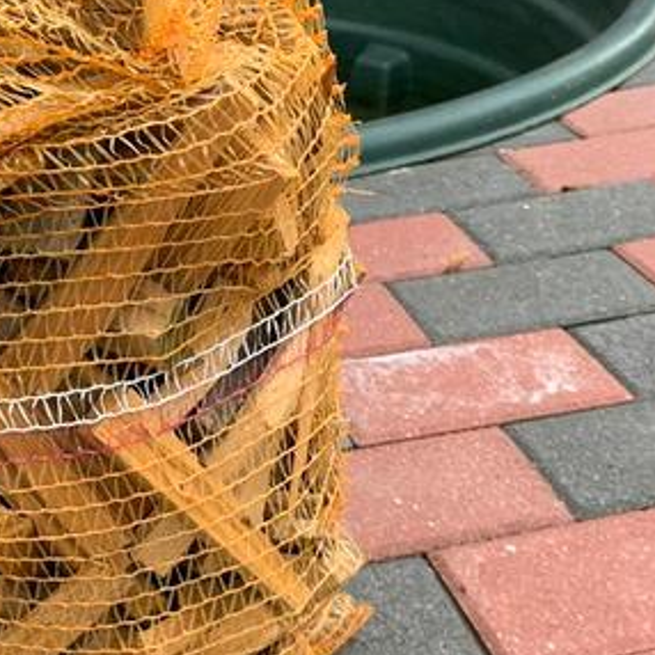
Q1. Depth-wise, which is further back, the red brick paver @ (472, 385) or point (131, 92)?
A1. the red brick paver @ (472, 385)

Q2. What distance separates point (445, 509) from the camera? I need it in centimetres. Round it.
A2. ~107 centimetres

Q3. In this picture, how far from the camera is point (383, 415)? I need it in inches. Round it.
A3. ~46 inches

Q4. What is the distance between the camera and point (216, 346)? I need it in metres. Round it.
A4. ~0.84 metres

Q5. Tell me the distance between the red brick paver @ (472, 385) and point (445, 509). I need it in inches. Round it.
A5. ~6 inches

